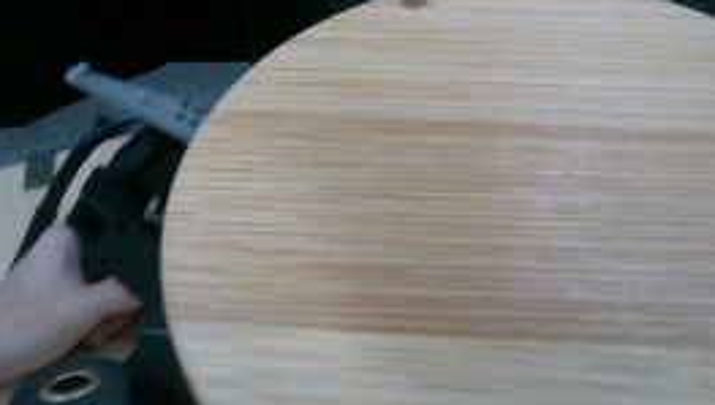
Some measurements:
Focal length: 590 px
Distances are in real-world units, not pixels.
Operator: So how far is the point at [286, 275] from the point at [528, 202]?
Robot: Roughly 29 millimeters
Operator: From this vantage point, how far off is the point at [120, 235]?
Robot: Roughly 360 millimeters
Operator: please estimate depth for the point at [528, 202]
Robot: Roughly 67 millimeters
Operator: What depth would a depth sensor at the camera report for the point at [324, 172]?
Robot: Roughly 73 millimeters
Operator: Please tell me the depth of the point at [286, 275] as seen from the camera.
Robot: Roughly 65 millimeters
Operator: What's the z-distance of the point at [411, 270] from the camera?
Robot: Roughly 64 millimeters
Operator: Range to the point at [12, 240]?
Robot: Roughly 465 millimeters
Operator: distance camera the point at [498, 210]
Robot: Roughly 67 millimeters
